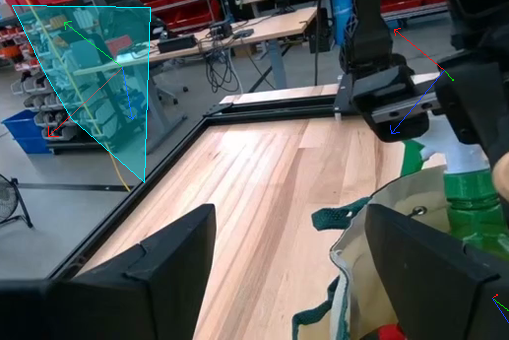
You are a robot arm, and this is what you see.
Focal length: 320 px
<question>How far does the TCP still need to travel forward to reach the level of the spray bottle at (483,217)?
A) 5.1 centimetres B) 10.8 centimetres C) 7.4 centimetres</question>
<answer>C) 7.4 centimetres</answer>
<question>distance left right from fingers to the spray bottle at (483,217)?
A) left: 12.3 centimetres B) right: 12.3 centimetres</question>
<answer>B) right: 12.3 centimetres</answer>
